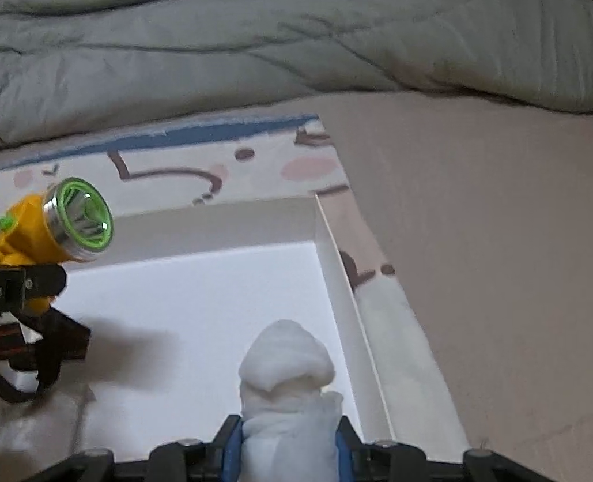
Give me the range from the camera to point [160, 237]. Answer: approximately 37.3cm
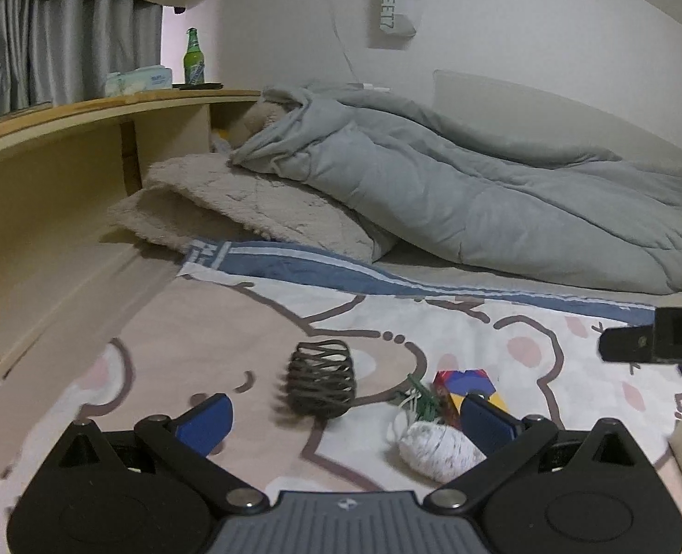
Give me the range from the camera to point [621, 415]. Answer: approximately 27.2cm
